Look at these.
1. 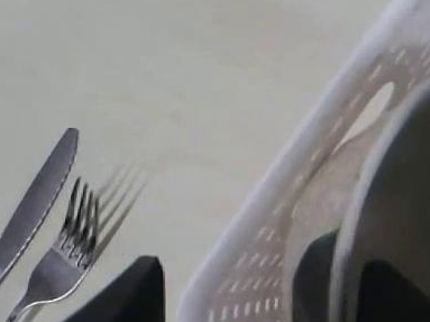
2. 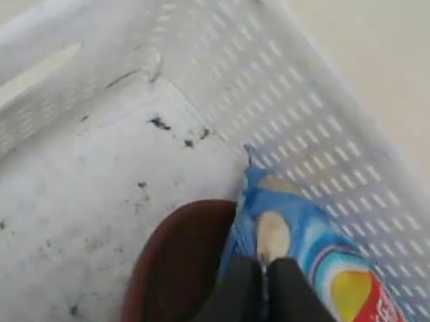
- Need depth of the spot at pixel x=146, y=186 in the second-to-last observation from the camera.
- around 10.7 inches
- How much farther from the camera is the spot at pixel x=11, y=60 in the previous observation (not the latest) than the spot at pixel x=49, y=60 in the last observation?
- 5.4 inches
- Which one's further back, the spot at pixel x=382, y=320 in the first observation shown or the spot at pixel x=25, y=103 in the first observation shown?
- the spot at pixel x=25, y=103 in the first observation shown
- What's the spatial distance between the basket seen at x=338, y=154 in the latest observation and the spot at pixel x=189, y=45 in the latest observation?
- around 2.7 inches
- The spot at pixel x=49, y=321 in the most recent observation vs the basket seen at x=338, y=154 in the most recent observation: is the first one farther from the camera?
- yes
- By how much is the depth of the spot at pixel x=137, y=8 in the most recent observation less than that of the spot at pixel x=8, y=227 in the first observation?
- 5.1 inches
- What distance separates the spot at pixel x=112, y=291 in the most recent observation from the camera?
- around 8.4 inches
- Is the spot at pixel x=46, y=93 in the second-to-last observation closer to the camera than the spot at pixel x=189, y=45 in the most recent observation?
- no
